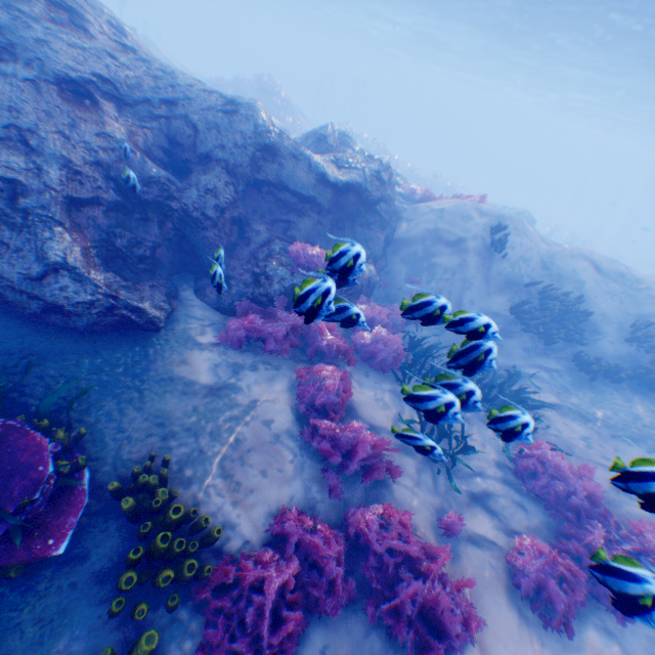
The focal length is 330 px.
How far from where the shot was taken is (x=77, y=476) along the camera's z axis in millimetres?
3742

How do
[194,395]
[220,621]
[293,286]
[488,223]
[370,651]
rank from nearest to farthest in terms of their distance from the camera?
[220,621] < [370,651] < [194,395] < [293,286] < [488,223]

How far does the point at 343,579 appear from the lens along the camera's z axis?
4074 mm

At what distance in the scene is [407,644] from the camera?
3773 mm

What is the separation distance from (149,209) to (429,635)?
25.9ft

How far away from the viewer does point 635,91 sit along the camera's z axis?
28.9 metres

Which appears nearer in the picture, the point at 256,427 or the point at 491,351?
the point at 491,351

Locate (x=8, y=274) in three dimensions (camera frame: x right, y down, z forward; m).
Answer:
(-4.52, -0.75, 4.64)

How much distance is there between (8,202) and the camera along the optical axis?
15.5 feet

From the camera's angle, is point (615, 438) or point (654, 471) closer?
point (654, 471)

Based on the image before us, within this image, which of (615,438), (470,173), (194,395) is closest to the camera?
(194,395)

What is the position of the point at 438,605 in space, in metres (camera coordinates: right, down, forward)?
(1.38, 3.45, 4.06)

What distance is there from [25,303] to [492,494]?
334 inches

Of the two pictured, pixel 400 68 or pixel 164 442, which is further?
pixel 400 68

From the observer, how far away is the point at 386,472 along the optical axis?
5480 millimetres

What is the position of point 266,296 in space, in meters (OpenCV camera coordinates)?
(-1.24, -0.64, 6.68)

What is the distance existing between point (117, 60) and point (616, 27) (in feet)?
89.6

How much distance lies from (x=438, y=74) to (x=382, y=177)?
2459 inches

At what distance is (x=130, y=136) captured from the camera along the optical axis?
6348 millimetres

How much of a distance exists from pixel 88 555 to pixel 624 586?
5334 millimetres

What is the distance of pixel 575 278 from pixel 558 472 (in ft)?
26.8

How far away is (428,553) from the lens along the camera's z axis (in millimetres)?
4758

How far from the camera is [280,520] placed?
4.53m
